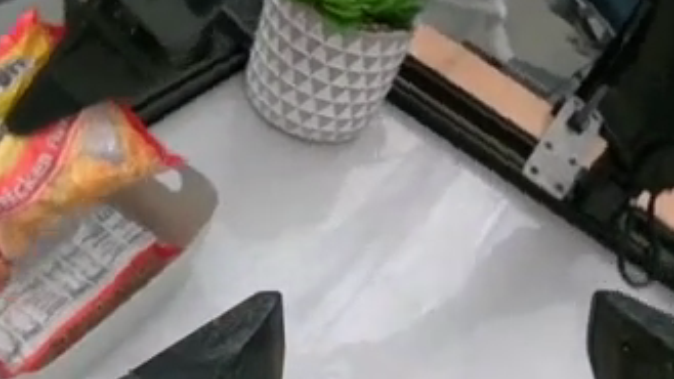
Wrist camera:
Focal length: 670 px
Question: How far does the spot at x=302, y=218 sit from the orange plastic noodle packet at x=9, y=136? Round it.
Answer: 26 cm.

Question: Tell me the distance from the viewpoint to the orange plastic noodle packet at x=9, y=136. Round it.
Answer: 35 cm.

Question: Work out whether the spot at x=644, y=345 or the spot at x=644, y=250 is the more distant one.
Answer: The spot at x=644, y=250.

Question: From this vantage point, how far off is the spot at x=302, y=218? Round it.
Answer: 56 cm.

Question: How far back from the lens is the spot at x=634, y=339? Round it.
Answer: 9 cm.

